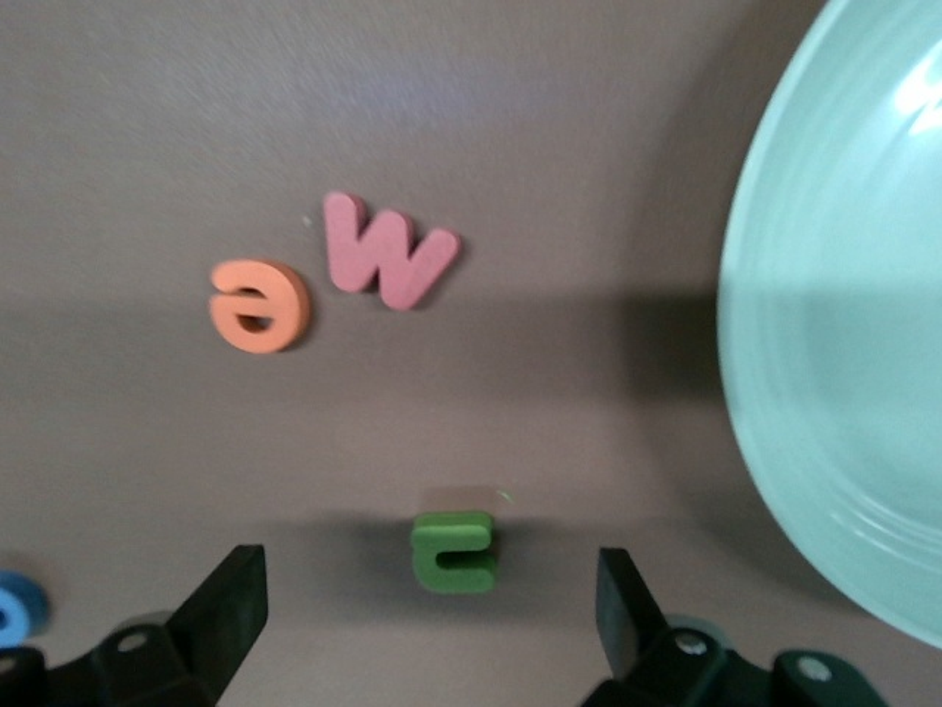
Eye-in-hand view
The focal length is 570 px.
[request] Is the green plate located at (854, 354) inside 2 inches of the manipulator's finger tips?
[A] No [B] Yes
[reply] A
